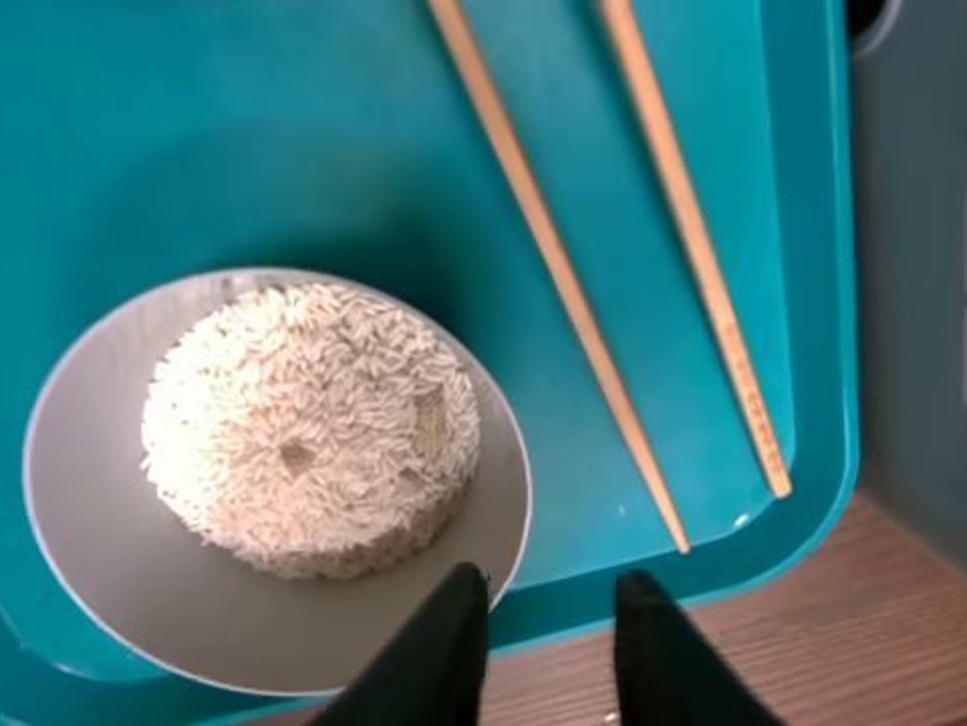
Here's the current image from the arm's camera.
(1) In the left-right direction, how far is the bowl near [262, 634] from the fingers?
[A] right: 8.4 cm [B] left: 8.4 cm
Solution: [B]
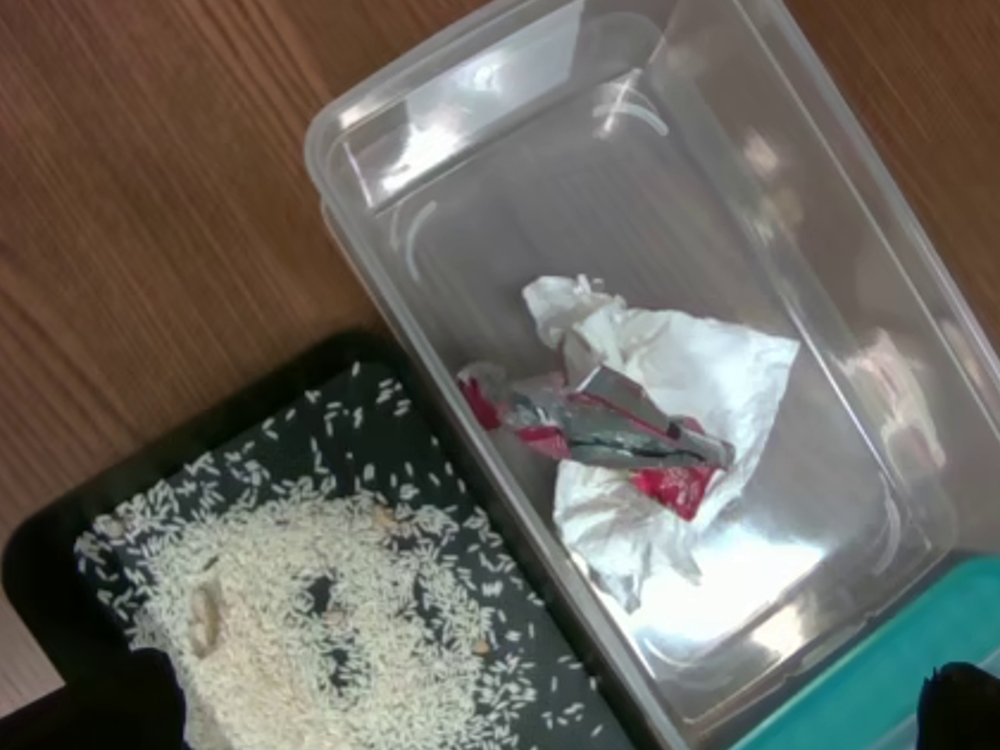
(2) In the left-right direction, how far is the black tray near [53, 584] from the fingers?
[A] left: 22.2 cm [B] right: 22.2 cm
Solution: [A]
